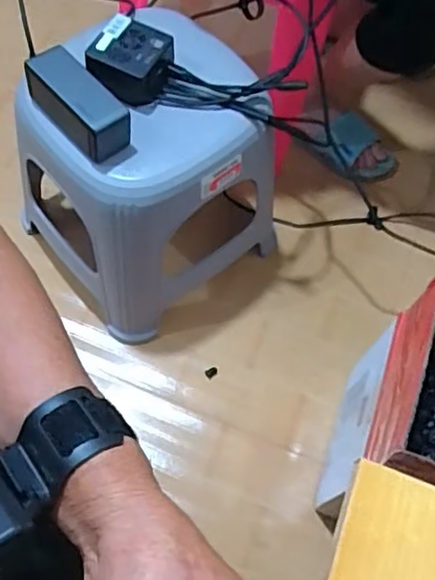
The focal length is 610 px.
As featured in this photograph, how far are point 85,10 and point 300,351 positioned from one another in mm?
558

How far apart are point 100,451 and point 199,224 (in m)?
0.714

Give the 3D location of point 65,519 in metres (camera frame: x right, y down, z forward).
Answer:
(-0.068, 0.101, 0.263)

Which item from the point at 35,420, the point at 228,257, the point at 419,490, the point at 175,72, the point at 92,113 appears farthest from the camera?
the point at 228,257

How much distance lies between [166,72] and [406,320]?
14.79 inches

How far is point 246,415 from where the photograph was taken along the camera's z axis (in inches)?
33.19

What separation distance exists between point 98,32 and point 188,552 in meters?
0.596

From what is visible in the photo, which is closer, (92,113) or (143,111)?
(92,113)

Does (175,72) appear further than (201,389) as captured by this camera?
No

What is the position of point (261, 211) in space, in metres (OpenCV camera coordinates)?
(0.057, -0.108, 0.853)

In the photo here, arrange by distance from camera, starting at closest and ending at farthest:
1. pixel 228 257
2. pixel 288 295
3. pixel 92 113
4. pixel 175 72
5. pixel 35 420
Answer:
pixel 35 420, pixel 92 113, pixel 175 72, pixel 228 257, pixel 288 295

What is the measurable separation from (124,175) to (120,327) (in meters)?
0.277

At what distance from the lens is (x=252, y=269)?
3.129 ft

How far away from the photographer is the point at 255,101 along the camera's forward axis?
0.700m

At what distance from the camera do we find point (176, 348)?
2.880 feet

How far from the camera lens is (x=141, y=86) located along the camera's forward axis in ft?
2.218

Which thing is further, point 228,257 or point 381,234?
point 381,234

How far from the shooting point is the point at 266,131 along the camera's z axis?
2.308 feet

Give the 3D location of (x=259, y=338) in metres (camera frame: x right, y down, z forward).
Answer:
(0.057, 0.071, 0.889)

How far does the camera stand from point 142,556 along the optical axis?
23.3 centimetres

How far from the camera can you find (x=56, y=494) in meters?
0.265

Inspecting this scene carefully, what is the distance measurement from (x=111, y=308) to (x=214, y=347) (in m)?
0.159

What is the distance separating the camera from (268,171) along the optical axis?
2.531 feet
